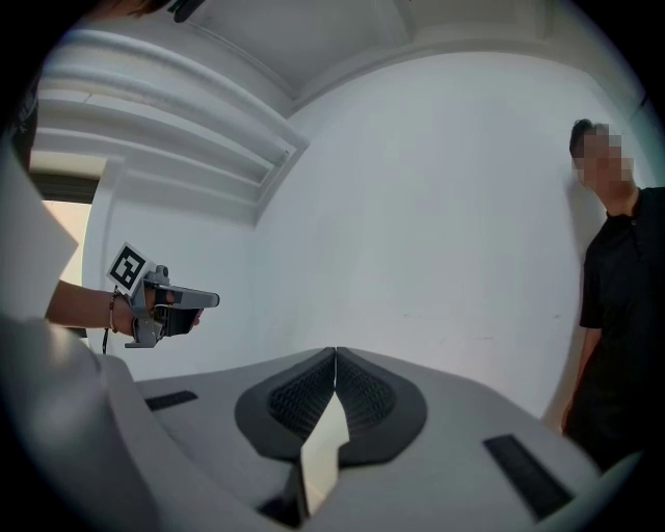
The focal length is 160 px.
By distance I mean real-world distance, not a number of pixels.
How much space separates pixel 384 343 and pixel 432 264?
0.336 meters

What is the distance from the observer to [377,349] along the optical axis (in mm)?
558

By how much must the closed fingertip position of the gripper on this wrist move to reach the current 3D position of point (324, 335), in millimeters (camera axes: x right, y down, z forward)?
(-38, 266, 591)

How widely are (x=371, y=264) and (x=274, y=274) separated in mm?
595

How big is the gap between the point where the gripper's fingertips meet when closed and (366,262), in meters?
0.522

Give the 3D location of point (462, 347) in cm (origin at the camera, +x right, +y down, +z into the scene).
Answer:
(42.1, 26.5, 39.5)

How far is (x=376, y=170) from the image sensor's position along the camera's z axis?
0.594 m

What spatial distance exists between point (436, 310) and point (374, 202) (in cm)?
46.4

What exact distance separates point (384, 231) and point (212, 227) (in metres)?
0.987

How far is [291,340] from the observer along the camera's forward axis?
81.4cm

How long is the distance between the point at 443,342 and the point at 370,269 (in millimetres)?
368

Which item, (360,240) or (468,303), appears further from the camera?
(360,240)

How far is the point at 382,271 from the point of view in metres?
0.570

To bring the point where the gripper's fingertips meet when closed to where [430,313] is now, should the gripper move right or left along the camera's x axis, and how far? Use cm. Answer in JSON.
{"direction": "right", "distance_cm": 33.0}

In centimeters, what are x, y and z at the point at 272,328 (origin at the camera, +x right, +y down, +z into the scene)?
(-38.4, 38.7, 90.4)

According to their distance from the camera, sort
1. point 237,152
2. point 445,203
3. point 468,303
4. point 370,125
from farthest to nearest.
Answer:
point 237,152 > point 370,125 > point 445,203 > point 468,303

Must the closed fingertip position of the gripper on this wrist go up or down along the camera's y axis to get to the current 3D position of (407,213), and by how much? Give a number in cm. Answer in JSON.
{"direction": "up", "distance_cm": 24.7}

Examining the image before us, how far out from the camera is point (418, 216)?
19.89 inches

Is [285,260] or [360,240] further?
[285,260]

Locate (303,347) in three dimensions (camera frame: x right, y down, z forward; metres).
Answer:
(-0.160, 0.424, 0.762)

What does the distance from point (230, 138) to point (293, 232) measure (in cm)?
69.7

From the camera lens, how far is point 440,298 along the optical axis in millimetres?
456

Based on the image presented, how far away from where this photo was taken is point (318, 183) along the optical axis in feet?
2.495

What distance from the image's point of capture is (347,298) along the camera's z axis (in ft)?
2.112

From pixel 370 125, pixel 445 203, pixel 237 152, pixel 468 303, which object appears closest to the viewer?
pixel 468 303

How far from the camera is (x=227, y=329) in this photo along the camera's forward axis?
858 mm

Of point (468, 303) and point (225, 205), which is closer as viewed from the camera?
point (468, 303)
